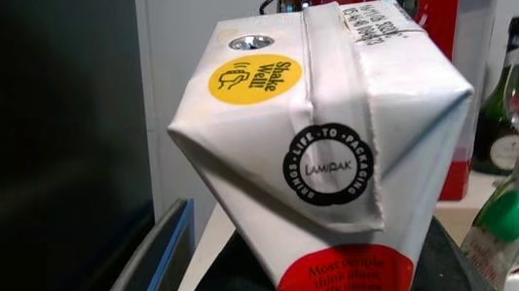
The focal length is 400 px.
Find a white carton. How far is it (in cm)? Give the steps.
Position in the image: (318, 132)
Edge pixels: (182, 150), (428, 221)
Apparent span = √((428 − 182)² + (221 − 150)²) = 256 px
Actual span ≈ 3.7 cm
Distance = focal length × actual span ÷ apparent span = 400 × 3.7 ÷ 256 = 5.8 cm
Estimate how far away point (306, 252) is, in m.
0.058
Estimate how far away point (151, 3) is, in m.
0.601
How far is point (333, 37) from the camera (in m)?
0.072
